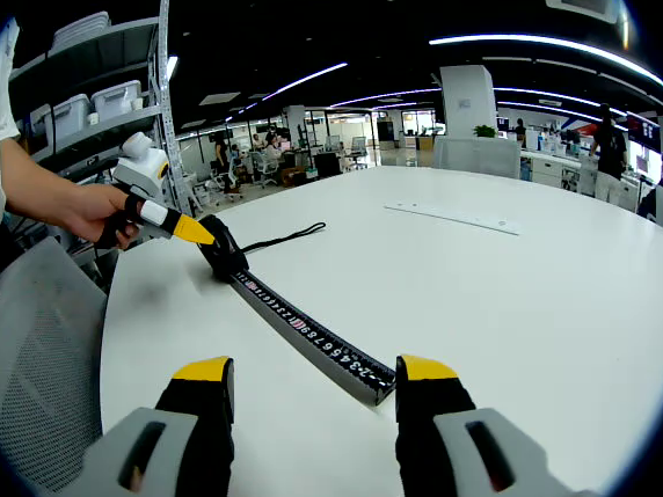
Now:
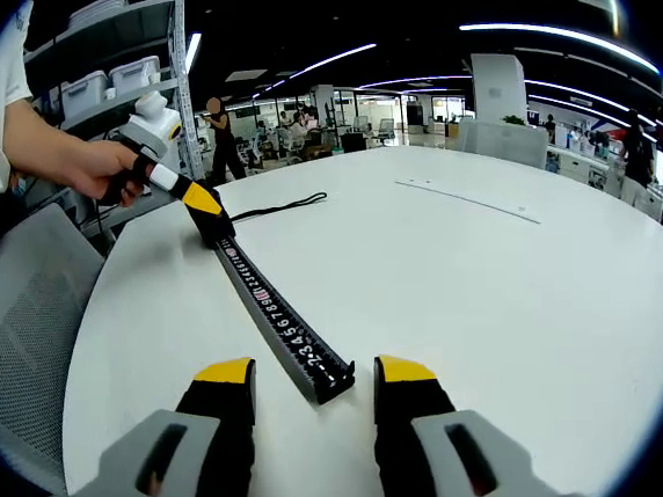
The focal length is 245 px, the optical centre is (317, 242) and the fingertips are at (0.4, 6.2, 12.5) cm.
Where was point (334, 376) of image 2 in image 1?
[385, 381]
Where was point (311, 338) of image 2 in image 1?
[357, 355]
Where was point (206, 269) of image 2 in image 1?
[226, 302]
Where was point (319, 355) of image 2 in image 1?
[367, 367]
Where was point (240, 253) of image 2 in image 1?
[261, 285]
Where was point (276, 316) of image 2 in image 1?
[319, 341]
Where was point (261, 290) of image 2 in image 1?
[296, 319]
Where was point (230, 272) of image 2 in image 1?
[255, 304]
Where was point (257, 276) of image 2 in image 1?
[287, 306]
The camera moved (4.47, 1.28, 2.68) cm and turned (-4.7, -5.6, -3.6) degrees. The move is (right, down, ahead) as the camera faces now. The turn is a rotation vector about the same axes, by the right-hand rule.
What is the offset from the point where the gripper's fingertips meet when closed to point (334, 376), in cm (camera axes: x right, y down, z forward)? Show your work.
In image 1: (385, 381)
Lens distortion: too large to triangulate
Estimated depth ≈ 11.7 cm
Right of the camera ≈ 0.9 cm
Down from the camera ≈ 7.1 cm
From the fingertips = (right, down, depth) - fingertips = (0.9, 7.1, 11.7) - (0.4, 6.2, 12.5) = (0.5, 0.9, -0.8) cm
Between the fingers? yes
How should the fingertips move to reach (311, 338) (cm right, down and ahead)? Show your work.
In image 1: (357, 355)
Lens distortion: small
Without the rotation = (357, 355) rotated by (4.7, 5.6, 3.6) degrees = (374, 336)
Disparity in x = 374 - 311 = 63 px
Pixels from centre = 374 - 317 = 57 px
Depth = (focal length × move right - pixels from centre × move ahead) / disparity = (245 × 4.47 - 57 × 2.68) / 63 = (1095.15 - 152.76) / 63 = 942.39 / 63 = 15.0 cm
Right of the camera ≈ -0.4 cm
Down from the camera ≈ 6.2 cm
From the fingertips = (right, down, depth) - fingertips = (-0.4, 6.2, 15.0) - (0.4, 6.2, 12.5) = (-0.8, 0.0, 2.5) cm
Between the fingers? no
